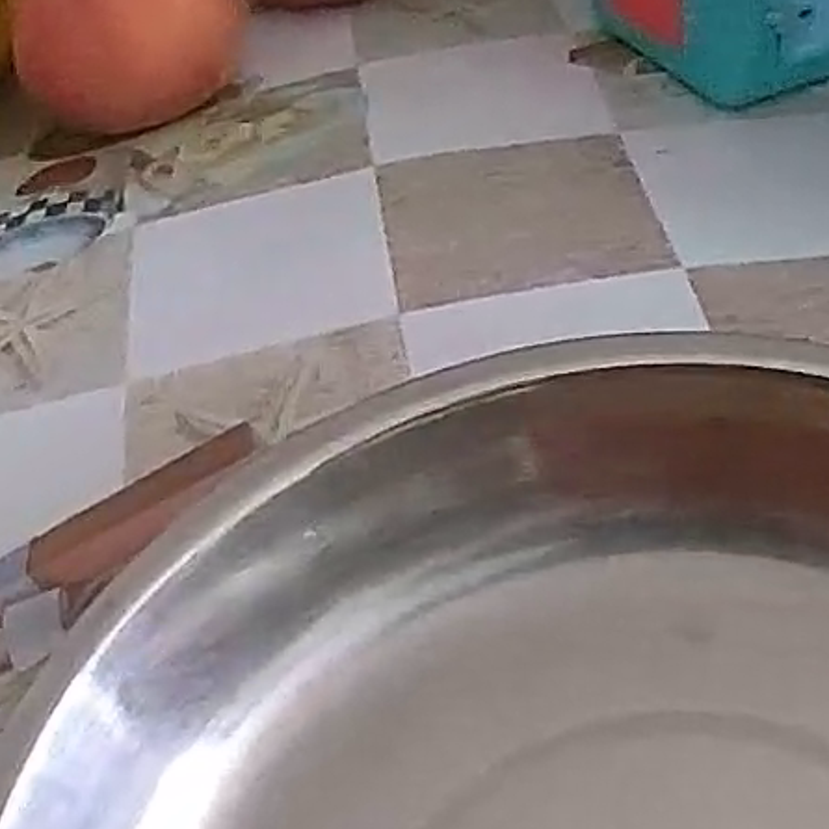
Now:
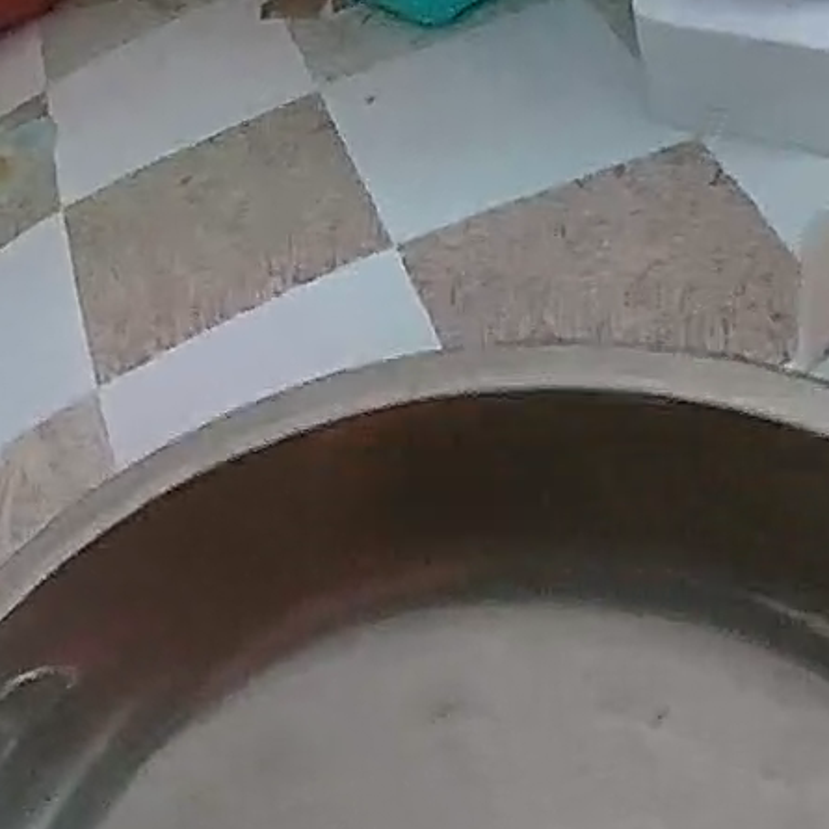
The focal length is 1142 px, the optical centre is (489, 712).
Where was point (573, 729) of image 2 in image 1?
[802, 664]
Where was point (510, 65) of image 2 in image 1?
[786, 155]
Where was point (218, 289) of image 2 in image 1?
[520, 263]
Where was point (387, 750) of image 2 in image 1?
[640, 650]
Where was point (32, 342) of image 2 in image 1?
[335, 263]
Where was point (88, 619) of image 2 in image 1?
[413, 473]
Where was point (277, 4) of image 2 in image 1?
[584, 54]
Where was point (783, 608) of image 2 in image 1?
out of view
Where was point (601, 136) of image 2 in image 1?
out of view
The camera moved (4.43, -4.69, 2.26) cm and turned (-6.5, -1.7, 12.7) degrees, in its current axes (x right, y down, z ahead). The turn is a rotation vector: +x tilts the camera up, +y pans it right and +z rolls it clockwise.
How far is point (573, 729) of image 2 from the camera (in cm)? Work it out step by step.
Same point in image 1: (802, 664)
Lens distortion: too large to triangulate
Estimated depth ≈ 17.5 cm
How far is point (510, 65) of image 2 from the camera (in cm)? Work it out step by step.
Same point in image 1: (786, 155)
Lens distortion: too large to triangulate
Estimated depth ≈ 22.6 cm
